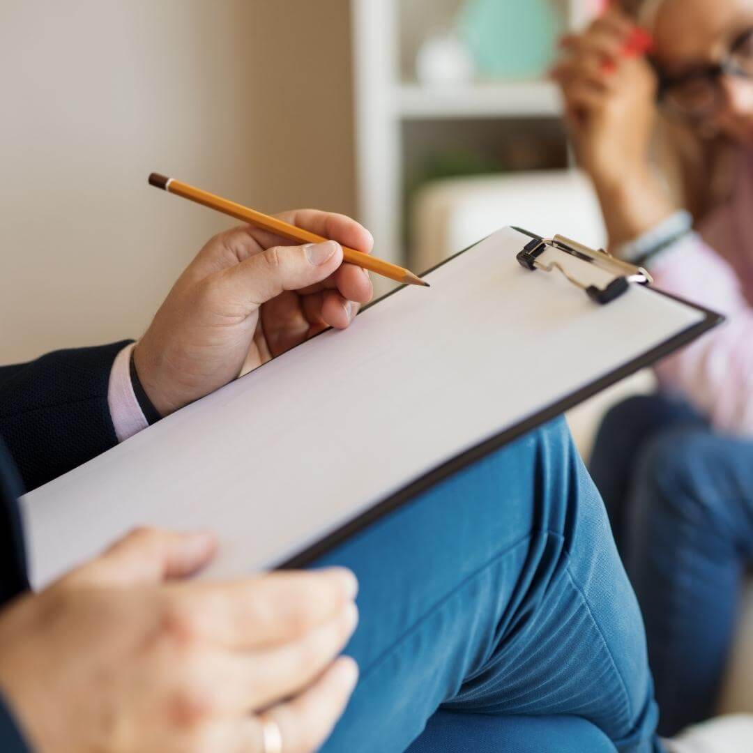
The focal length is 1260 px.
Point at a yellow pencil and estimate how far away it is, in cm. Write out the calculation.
Location: (282, 229)
Opposite edges: (149, 177), (427, 285)
Size in the image = sqrt((427 - 149)**2 + (285 - 177)**2) = 298 px
Physical size ~ 17.5 cm
Depth = focal length * physical size / size in the image = 1260 * 17.5 / 298 = 74.0 cm
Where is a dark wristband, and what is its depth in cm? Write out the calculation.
Location: (142, 395)
Opposite edges: (131, 350), (153, 423)
Size in the image = sqrt((153 - 131)**2 + (423 - 350)**2) = 76 px
Physical size ~ 4.4 cm
Depth = focal length * physical size / size in the image = 1260 * 4.4 / 76 = 72.9 cm
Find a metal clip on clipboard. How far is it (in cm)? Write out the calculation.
Location: (586, 256)
Opposite edges: (523, 248), (651, 282)
Size in the image = sqrt((651 - 523)**2 + (282 - 248)**2) = 132 px
Physical size ~ 6.6 cm
Depth = focal length * physical size / size in the image = 1260 * 6.6 / 132 = 63.0 cm
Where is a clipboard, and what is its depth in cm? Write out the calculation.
Location: (389, 427)
Opposite edges: (31, 554), (700, 307)
Size in the image = sqrt((700 - 31)**2 + (554 - 307)**2) = 713 px
Physical size ~ 33.7 cm
Depth = focal length * physical size / size in the image = 1260 * 33.7 / 713 = 59.6 cm
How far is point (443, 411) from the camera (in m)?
0.572
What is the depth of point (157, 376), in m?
0.725
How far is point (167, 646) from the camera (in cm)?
47.1
